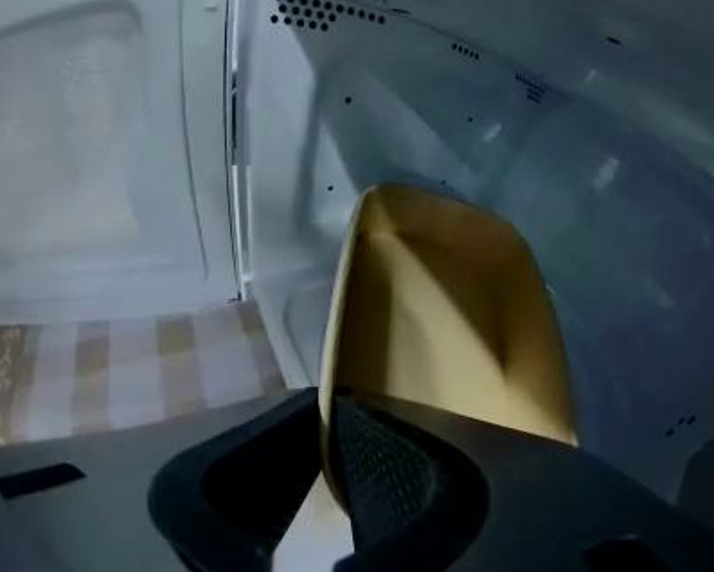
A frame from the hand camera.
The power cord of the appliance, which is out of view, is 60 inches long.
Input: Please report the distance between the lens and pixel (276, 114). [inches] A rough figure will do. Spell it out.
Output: Five inches.
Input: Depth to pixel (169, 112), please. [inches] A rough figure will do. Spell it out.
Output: Four inches.
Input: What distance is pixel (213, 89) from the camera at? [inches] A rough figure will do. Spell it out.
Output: Four inches.
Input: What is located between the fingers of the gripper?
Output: The rim of the yellow container
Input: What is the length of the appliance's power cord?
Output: 60 inches
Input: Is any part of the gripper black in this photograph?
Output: Yes, the fingers of the gripper are black.
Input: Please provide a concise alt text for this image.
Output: A black gripper holds a yellow container inside a white appliance cavity with its door open.
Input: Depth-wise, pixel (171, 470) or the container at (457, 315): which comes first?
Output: Pixel (171, 470).
